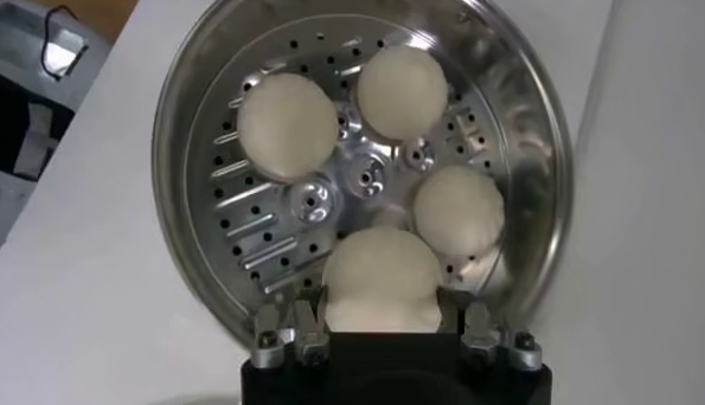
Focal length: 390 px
Operator: What's the length of the vector from the steamer at (550,139) to the spot at pixel (30,166)?
[a] 47.1 cm
[b] 97.0 cm
Robot: [b] 97.0 cm
Operator: Along the viewing direction, how far away is the spot at pixel (243,69)?
[a] 15.8 cm
[b] 4.1 cm
[c] 30.7 cm
[d] 8.1 cm
Robot: [c] 30.7 cm
Operator: How far apart, point to point, are the spot at pixel (17,230) and the spot at pixel (29,345)?
[a] 1.4 cm
[b] 11.2 cm
[c] 5.7 cm
[d] 2.9 cm
Robot: [b] 11.2 cm
